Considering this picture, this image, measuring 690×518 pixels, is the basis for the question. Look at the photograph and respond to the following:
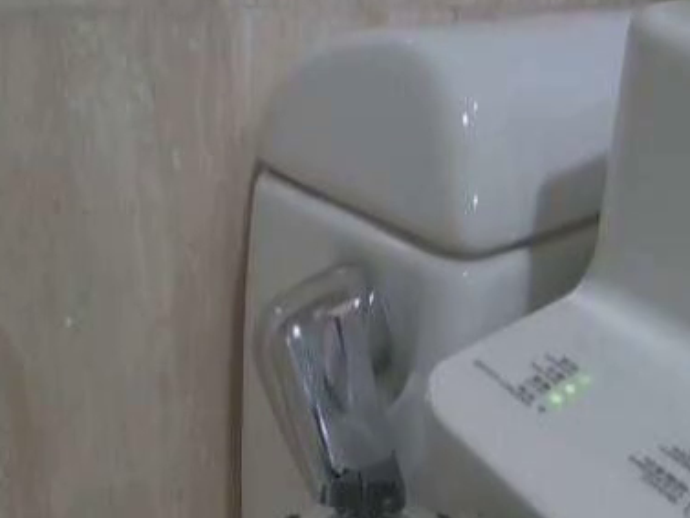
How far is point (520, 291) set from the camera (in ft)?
0.799

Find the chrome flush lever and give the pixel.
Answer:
(328, 385)

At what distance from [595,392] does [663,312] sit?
4.3cm

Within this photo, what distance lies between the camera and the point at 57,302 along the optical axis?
30.9 centimetres

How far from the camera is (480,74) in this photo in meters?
0.244

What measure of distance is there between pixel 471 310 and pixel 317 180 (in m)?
0.096

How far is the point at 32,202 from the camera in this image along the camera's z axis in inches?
11.53

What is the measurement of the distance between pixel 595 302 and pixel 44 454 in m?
0.285

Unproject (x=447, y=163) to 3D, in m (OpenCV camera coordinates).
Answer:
(0.039, -0.027, 0.233)

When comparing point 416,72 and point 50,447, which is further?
point 50,447

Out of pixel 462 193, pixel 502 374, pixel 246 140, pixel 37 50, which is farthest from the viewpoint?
pixel 246 140

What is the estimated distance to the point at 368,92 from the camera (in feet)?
0.871

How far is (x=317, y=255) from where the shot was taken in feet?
0.949

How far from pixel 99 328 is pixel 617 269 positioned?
26.1 cm

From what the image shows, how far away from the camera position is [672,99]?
191mm

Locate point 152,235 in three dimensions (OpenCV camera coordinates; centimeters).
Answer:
(-10.9, -1.0, 33.7)

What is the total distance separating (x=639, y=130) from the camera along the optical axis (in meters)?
0.200

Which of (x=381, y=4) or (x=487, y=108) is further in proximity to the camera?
(x=381, y=4)
